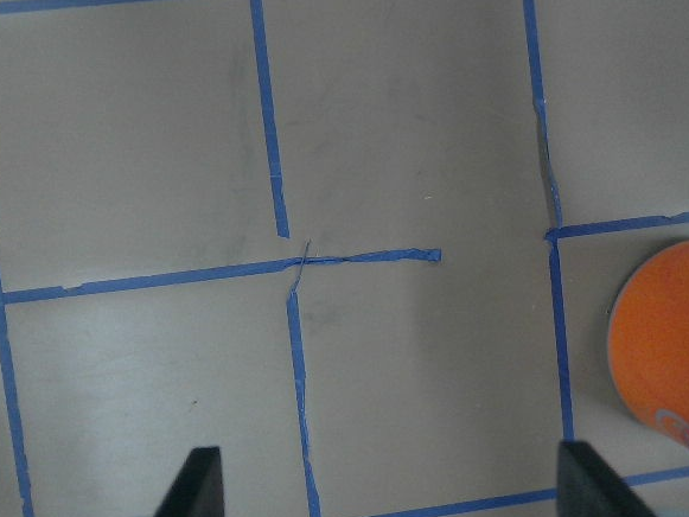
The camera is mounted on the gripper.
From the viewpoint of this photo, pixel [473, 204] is 482 millimetres away.
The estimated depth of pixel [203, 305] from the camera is 469 millimetres.
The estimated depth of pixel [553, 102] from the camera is 485 millimetres.
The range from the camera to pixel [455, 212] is 481 millimetres.
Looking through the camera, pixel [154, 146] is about 463 millimetres away.
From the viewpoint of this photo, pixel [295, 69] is 469 millimetres away.
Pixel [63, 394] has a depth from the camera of 463 millimetres.
